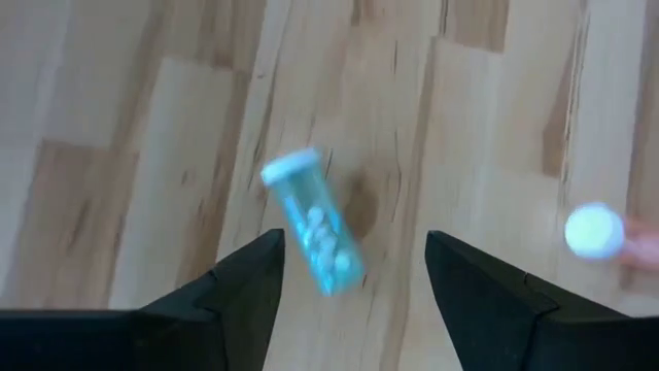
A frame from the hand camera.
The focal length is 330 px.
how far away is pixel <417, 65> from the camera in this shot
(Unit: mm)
177
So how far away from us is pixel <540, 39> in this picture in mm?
188
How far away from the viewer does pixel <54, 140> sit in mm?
151
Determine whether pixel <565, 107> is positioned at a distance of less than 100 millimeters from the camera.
no
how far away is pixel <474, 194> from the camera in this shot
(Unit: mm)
178
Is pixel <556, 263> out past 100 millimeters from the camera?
yes
